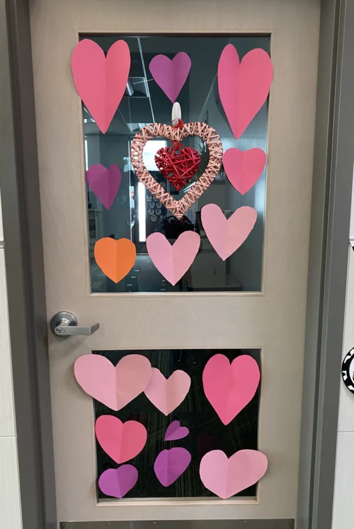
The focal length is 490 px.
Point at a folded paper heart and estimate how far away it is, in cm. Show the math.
Position in the image: (112, 378)
Edges: (75, 375), (149, 380)
Apparent span = √((149 − 75)² + (380 − 375)²) = 74 px
Physical span ≈ 26.3 cm
Depth = focal length × physical span ÷ apparent span = 490 × 26.3 ÷ 74 = 174.1 cm
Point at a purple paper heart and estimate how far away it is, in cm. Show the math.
Position in the image: (170, 73)
Edges: (169, 98), (175, 55)
Apparent span = √((175 − 169)² + (98 − 55)²) = 43 px
Physical span ≈ 14.6 cm
Depth = focal length × physical span ÷ apparent span = 490 × 14.6 ÷ 43 = 166.4 cm
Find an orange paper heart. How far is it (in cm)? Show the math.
Position in the image: (115, 257)
Edges: (103, 237), (125, 275)
Apparent span = √((125 − 103)² + (275 − 237)²) = 44 px
Physical span ≈ 15.2 cm
Depth = focal length × physical span ÷ apparent span = 490 × 15.2 ÷ 44 = 169.3 cm
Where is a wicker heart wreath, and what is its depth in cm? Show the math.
Position in the image: (176, 137)
Edges: (174, 127), (181, 217)
Apparent span = √((181 − 174)² + (217 − 127)²) = 90 px
Physical span ≈ 30.7 cm
Depth = focal length × physical span ÷ apparent span = 490 × 30.7 ÷ 90 = 167.1 cm
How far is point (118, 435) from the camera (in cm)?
175.8
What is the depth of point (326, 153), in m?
1.55
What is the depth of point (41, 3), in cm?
156.5
